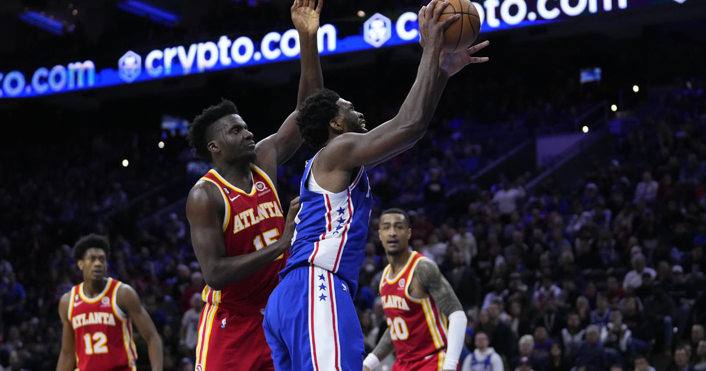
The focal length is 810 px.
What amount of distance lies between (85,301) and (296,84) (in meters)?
17.8

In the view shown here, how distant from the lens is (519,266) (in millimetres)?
11250

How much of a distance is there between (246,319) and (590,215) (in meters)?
8.95

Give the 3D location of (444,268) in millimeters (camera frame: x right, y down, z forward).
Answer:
(1259, 1138, 11180)

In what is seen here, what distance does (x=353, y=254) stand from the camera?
374 cm

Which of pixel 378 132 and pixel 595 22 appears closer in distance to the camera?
pixel 378 132

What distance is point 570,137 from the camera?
18172 mm

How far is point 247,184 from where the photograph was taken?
4320 mm

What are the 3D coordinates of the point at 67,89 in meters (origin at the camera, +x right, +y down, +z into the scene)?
(-7.65, -2.56, 21.75)

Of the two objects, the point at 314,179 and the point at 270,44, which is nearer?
the point at 314,179

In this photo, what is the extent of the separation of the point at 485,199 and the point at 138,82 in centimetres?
1098

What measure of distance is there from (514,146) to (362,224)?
1511cm

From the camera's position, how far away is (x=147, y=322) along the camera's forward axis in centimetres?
603

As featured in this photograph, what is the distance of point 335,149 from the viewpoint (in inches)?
142

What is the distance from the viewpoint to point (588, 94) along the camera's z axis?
19.1m

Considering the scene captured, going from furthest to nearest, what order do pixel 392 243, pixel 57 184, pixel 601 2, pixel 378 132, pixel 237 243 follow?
pixel 57 184
pixel 601 2
pixel 392 243
pixel 237 243
pixel 378 132

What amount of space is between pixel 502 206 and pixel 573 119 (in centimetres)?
534

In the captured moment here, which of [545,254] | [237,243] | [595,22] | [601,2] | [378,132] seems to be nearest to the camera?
[378,132]

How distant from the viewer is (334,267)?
3672 mm

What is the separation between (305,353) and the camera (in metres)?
3.52

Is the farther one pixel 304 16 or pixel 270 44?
pixel 270 44

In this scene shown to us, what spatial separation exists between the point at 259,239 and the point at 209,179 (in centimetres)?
40

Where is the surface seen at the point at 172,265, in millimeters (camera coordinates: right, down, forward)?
(-3265, 1443, 14703)
